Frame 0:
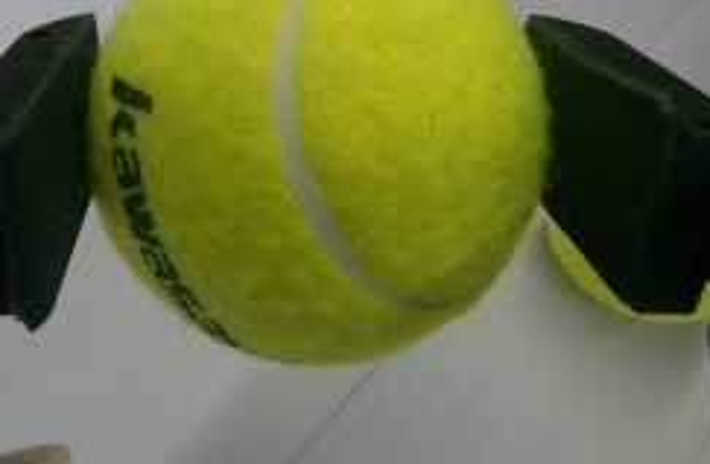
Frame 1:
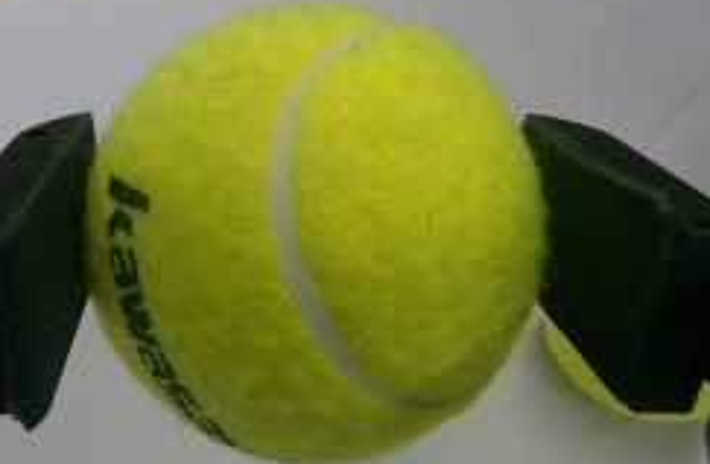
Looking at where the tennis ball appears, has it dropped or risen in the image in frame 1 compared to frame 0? dropped
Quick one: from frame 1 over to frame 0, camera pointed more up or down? down
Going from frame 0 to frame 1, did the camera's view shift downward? no
